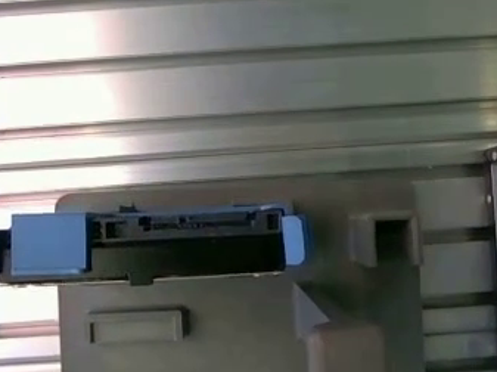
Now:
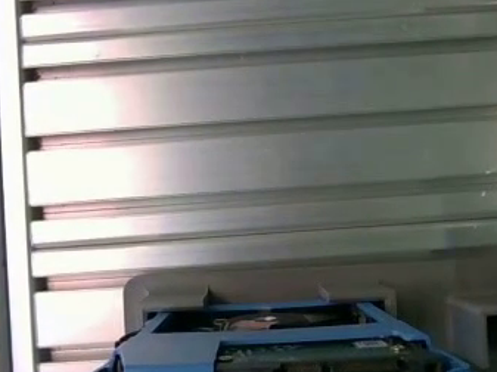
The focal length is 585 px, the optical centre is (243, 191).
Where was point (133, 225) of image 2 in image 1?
[67, 149]
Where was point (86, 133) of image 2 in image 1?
[24, 65]
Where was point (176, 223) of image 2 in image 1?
[107, 147]
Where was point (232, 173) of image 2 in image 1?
[157, 101]
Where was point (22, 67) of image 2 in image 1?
out of view
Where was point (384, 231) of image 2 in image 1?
[295, 154]
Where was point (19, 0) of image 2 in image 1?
out of view
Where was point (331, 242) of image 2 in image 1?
[246, 165]
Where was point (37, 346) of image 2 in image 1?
out of view
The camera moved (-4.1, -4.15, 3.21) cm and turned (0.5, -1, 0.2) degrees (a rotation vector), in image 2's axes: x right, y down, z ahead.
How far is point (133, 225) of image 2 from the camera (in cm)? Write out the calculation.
In image 1: (67, 149)
Lens distortion: small
Without the rotation = (67, 149) rotated by (-0.5, 1, -0.2) degrees = (78, 155)
Parallax in y = 155 - 225 = -70 px
Pixels from centre = 155 - 191 = -36 px
Depth = (focal length × move down - pixels from centre × move ahead) / parallax = (585 × (-4.15) - (-36) × 3.21) / (-70) = (-2427.75 - (-115.56)) / (-70) = -2312.19 / (-70) = 33.0 cm
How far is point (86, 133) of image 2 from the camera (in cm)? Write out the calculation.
In image 1: (24, 65)
Lens distortion: small
Without the rotation = (24, 65) rotated by (-0.5, 1, -0.2) degrees = (36, 72)
Parallax in y = 72 - 133 = -61 px
Pixels from centre = 72 - 191 = -119 px
Depth = (focal length × move down - pixels from centre × move ahead) / parallax = (585 × (-4.15) - (-119) × 3.21) / (-61) = (-2427.75 - (-381.99)) / (-61) = -2045.76 / (-61) = 33.5 cm
